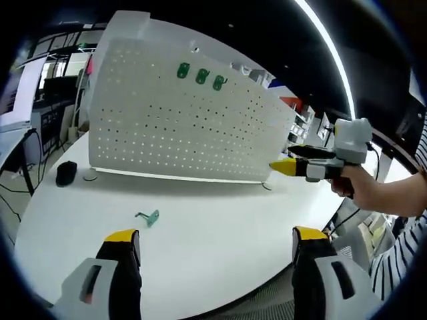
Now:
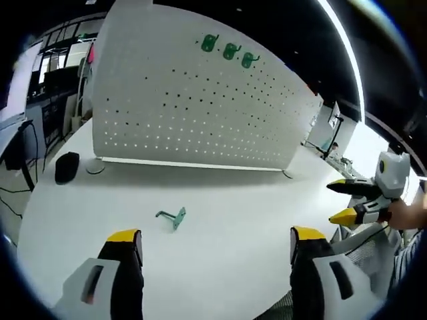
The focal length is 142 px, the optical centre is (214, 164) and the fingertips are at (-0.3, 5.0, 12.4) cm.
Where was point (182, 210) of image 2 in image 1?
[156, 212]
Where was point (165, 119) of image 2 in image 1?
[149, 137]
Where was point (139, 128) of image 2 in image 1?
[126, 145]
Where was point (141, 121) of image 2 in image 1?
[129, 139]
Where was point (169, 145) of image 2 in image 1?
[153, 160]
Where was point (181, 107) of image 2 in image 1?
[164, 128]
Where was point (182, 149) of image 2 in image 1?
[165, 164]
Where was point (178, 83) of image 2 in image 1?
[161, 107]
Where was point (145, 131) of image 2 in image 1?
[131, 147]
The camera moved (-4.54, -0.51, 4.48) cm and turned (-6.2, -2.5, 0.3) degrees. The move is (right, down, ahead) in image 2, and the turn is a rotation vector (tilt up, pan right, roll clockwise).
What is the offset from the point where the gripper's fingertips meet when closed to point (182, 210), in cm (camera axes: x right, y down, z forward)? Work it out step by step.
Same point in image 1: (156, 212)
Lens distortion: too large to triangulate
Depth by eye ≈ 22.5 cm
Right of the camera ≈ -5.4 cm
Down from the camera ≈ 7.7 cm
From the fingertips = (right, down, depth) - fingertips = (-5.4, 7.7, 22.5) - (-0.3, 5.0, 12.4) = (-5.1, 2.7, 10.1) cm
Would closing now pinch that exact spot? no
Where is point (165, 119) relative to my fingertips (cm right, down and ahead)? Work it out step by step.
Same point in image 1: (149, 137)
Lens distortion: too large to triangulate
Depth by eye ≈ 28.8 cm
Right of the camera ≈ -11.0 cm
Down from the camera ≈ -10.0 cm
From the fingertips = (right, down, depth) - fingertips = (-11.0, -10.0, 28.8) - (-0.3, 5.0, 12.4) = (-10.7, -15.0, 16.4) cm
Would closing now pinch that exact spot? no
